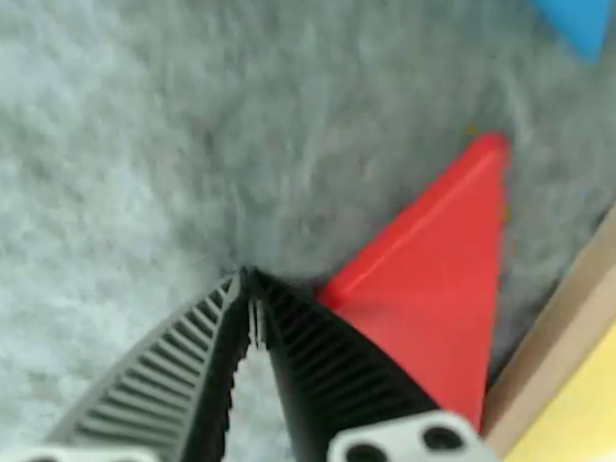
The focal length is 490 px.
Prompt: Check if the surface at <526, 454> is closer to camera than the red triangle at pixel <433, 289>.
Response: No

